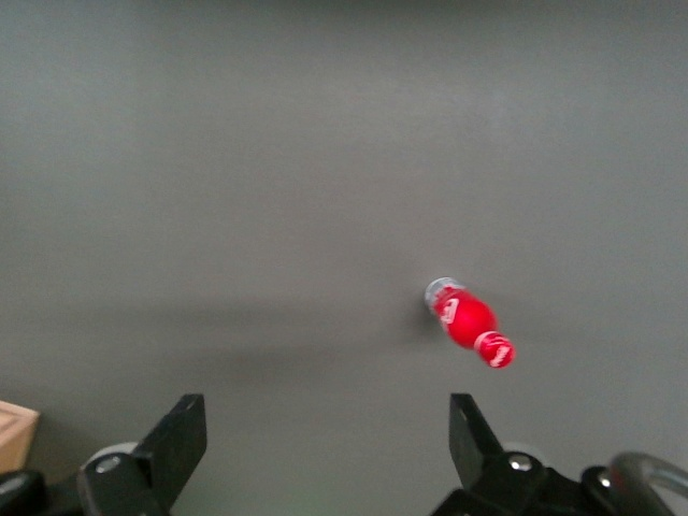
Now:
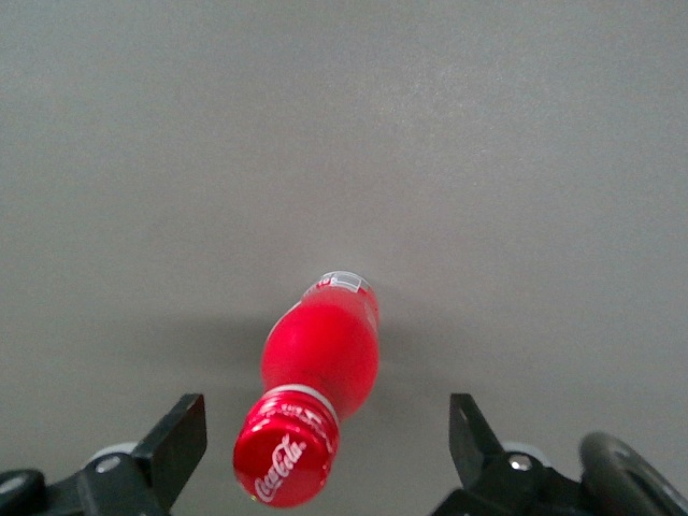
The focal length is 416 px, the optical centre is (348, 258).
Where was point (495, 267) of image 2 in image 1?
[517, 274]
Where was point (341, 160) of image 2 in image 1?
[438, 222]
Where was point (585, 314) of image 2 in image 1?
[563, 295]
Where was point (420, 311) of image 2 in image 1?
[480, 299]
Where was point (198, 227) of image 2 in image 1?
[360, 261]
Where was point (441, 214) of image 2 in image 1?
[490, 248]
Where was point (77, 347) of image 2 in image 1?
[290, 332]
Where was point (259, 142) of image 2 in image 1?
[394, 214]
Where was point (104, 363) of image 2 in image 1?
[306, 340]
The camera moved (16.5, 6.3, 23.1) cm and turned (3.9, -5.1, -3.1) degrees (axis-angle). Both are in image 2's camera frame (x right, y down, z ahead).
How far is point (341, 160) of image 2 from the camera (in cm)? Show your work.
Same point in image 1: (438, 222)
Lens distortion: small
With the camera's turn undone = (438, 222) rotated by (-3.9, 5.1, 3.1) degrees = (478, 256)
Parallax in x = 478 - 341 = 137 px
Pixels from centre = 478 - 348 = 130 px
Depth = (focal length * move right - pixels from centre * move ahead) / parallax = (416 * 16.5 - 130 * 23.1) / 137 = (6864 - 3003) / 137 = 3861 / 137 = 28.2 cm
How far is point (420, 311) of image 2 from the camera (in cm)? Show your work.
Same point in image 1: (480, 299)
Lens distortion: small
With the camera's turn undone = (480, 299) rotated by (-3.9, 5.1, 3.1) degrees = (520, 338)
Parallax in x = 520 - 420 = 100 px
Pixels from centre = 520 - 348 = 172 px
Depth = (focal length * move right - pixels from centre * move ahead) / parallax = (416 * 16.5 - 172 * 23.1) / 100 = (6864 - 3973.2) / 100 = 2890.8 / 100 = 28.9 cm
